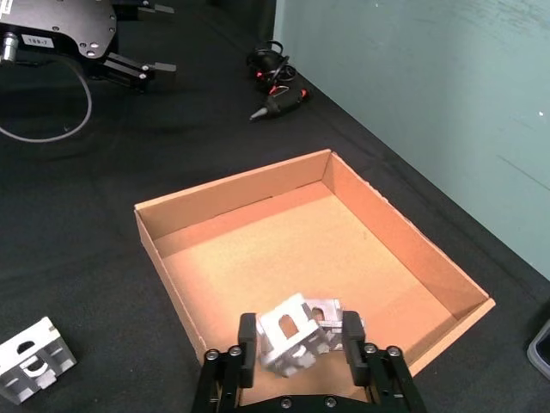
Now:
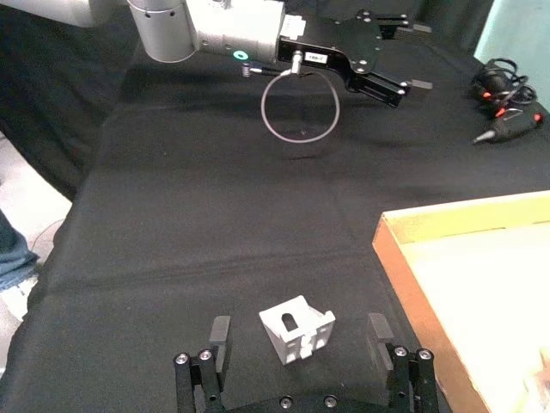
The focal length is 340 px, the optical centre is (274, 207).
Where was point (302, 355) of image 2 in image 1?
[43, 385]
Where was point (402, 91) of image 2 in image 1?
[144, 75]
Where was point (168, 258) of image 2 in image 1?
out of view
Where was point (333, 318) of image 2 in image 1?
[56, 336]
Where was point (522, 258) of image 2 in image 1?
[286, 221]
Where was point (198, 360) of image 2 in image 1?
on the gripper
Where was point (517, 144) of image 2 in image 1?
[289, 118]
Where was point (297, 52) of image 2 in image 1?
[9, 35]
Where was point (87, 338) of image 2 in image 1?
out of view
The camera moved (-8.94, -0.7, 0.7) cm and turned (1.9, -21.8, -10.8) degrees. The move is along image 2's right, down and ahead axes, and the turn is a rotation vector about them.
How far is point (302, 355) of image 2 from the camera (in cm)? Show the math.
Same point in image 1: (43, 385)
Lens distortion: small
With the camera's turn undone = (43, 385) rotated by (-1.9, 21.8, 10.8) degrees = (173, 340)
Parallax in x = 173 - 302 = -129 px
Pixels from centre = 173 - 274 = -101 px
Depth = (focal length * move right - pixels from centre * move ahead) / parallax = (340 * (-8.94) - (-101) * 0.7) / (-129) = (-3039.6 - (-70.7)) / (-129) = -2968.9 / (-129) = 23.0 cm
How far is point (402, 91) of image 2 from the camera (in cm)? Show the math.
Same point in image 1: (144, 75)
Lens distortion: small
With the camera's turn undone = (144, 75) rotated by (-1.9, 21.8, 10.8) degrees = (303, 86)
Parallax in x = 303 - 402 = -99 px
Pixels from centre = 303 - 274 = 29 px
Depth = (focal length * move right - pixels from centre * move ahead) / parallax = (340 * (-8.94) - 29 * 0.7) / (-99) = (-3039.6 - 20.3) / (-99) = -3059.9 / (-99) = 30.9 cm
